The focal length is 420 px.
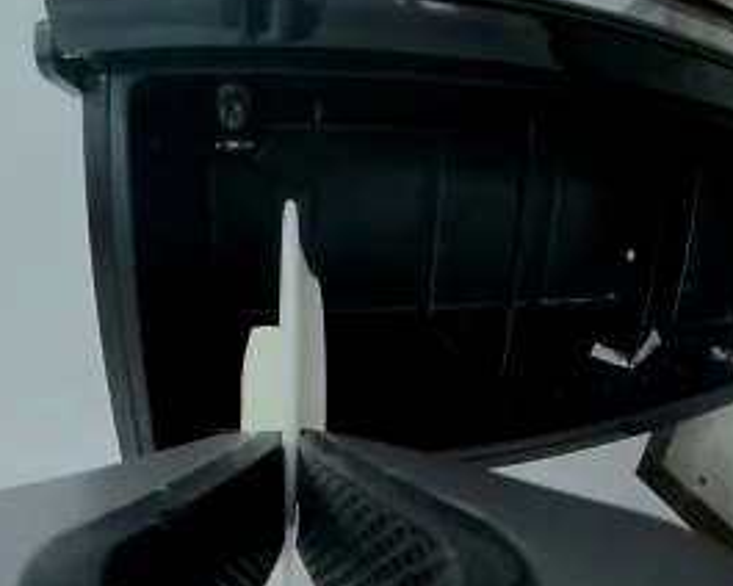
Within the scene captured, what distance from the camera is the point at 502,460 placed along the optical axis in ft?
1.454

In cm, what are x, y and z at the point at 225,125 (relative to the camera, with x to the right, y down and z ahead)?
(-12.1, -14.6, 32.9)

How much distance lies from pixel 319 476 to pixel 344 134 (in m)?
0.585

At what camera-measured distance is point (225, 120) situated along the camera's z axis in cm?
32.3

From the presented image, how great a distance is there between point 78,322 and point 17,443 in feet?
1.147

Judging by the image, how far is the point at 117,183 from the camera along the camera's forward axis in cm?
27.9

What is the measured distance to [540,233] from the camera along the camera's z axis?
747mm

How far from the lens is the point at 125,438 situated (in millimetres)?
350

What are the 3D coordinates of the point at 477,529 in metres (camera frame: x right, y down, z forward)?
(0.019, 0.040, 0.068)

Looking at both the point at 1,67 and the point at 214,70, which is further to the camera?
the point at 1,67

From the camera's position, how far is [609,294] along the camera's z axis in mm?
836

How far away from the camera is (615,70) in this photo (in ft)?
0.975

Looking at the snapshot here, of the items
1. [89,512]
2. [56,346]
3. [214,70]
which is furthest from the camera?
[56,346]

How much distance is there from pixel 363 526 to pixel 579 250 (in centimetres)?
81.7

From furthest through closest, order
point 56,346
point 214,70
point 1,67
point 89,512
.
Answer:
point 56,346
point 1,67
point 214,70
point 89,512

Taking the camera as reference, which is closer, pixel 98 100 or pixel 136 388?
pixel 98 100

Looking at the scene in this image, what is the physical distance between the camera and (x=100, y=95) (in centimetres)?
25.1

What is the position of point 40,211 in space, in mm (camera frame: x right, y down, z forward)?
(-557, -126, 570)

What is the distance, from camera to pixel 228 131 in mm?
334

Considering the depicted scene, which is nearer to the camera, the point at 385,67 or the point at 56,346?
the point at 385,67

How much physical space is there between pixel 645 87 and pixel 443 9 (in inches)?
8.38

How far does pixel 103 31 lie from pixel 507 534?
30.3 cm

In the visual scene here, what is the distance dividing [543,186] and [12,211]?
948 mm
